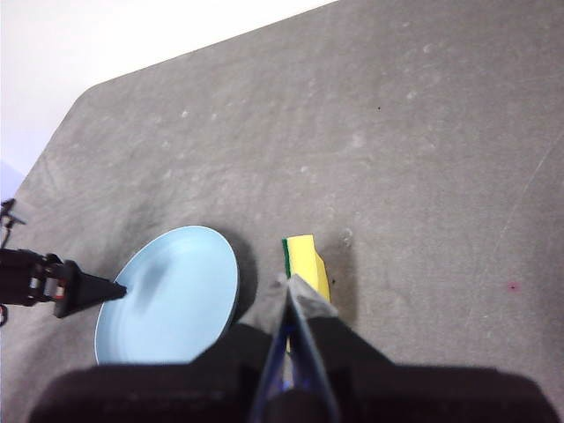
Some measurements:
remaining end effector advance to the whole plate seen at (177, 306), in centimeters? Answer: 28.3 cm
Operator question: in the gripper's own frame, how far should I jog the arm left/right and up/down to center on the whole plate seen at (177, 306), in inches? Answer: Left by 5.2 in and down by 8.0 in
